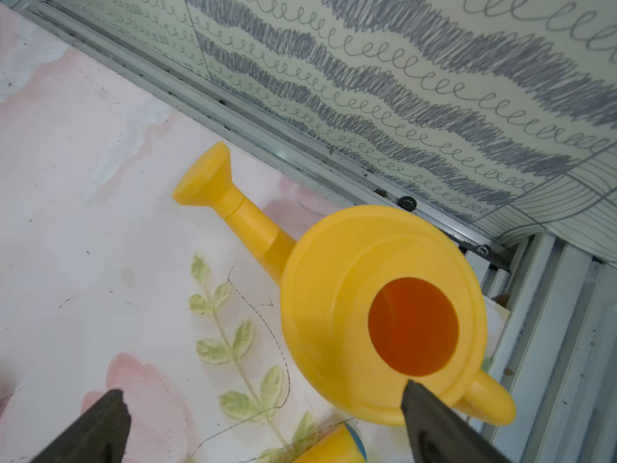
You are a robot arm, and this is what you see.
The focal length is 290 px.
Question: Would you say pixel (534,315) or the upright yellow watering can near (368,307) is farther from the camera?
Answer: Pixel (534,315)

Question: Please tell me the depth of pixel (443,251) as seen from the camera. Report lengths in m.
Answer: 0.159 m

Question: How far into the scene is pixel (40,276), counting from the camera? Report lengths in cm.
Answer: 24.0 cm

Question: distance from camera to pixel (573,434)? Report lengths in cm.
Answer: 24.9 cm

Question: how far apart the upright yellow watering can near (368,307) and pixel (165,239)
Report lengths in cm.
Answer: 20.3 cm

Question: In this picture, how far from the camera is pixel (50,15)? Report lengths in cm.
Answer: 35.1 cm

